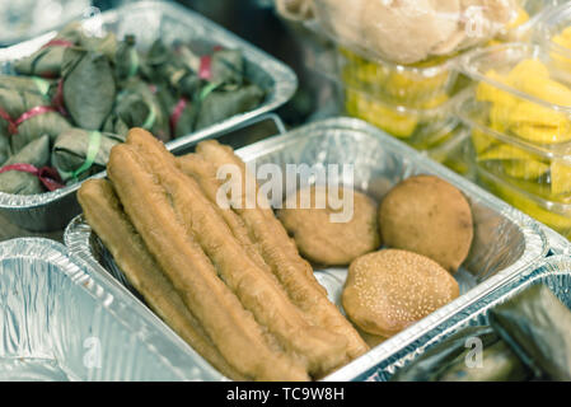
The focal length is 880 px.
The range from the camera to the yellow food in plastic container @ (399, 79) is 29 in.
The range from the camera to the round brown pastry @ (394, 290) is 25 in.
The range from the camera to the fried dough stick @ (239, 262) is 22 in.
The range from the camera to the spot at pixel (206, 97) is 31 in.
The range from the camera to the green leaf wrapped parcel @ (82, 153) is 27 in.
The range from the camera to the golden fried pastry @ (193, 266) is 22 in.
